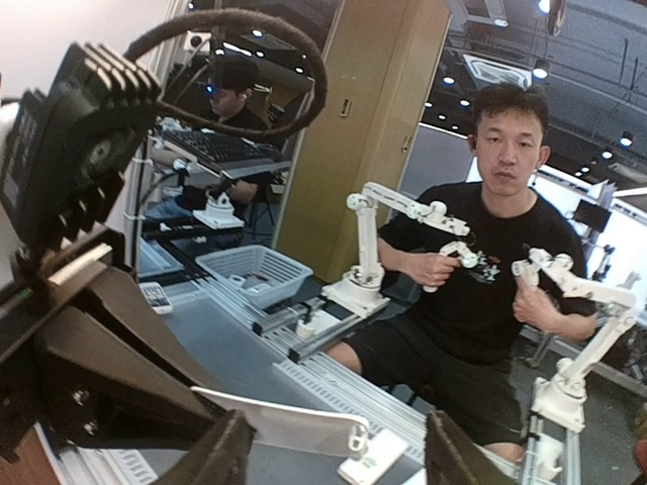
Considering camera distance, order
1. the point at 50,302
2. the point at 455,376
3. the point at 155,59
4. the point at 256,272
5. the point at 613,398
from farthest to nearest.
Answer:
the point at 613,398 → the point at 256,272 → the point at 455,376 → the point at 155,59 → the point at 50,302

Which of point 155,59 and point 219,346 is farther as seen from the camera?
point 219,346

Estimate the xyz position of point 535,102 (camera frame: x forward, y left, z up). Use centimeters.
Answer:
(61.0, -44.8, 33.1)

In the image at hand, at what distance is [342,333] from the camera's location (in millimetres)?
815

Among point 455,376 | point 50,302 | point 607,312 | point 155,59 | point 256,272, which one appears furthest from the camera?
point 256,272

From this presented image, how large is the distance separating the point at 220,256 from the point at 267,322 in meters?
0.414

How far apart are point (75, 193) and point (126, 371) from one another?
0.183 feet

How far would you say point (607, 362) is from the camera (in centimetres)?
241.3

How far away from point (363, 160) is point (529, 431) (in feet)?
7.505

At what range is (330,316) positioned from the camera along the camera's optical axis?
0.906 m

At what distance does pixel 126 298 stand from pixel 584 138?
5623 mm

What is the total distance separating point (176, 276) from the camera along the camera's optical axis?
867mm

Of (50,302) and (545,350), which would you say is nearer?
(50,302)

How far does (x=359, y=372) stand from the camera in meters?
0.798

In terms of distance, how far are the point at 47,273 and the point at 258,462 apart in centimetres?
45.7

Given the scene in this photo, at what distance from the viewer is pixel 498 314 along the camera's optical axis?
82.8cm

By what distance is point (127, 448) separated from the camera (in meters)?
0.101

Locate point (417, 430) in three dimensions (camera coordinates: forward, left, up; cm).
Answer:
(57.9, -16.3, -34.2)

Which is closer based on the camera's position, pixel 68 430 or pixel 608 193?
pixel 68 430

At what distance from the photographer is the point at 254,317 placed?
2.608 ft

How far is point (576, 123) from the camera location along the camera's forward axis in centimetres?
382.4

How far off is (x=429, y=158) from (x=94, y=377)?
12.792 ft

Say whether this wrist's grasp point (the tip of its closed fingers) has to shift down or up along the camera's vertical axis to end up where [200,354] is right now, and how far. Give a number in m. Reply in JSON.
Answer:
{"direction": "down", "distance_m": 0.146}

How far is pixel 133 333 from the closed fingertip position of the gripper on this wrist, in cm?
7.5

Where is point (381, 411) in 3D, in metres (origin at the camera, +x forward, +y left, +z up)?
(0.611, -0.096, -0.310)

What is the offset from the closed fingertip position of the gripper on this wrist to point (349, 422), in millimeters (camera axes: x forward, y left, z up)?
(-1, -4, 3)

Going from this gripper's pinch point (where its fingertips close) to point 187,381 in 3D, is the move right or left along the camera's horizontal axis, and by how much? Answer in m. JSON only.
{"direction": "left", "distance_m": 0.051}
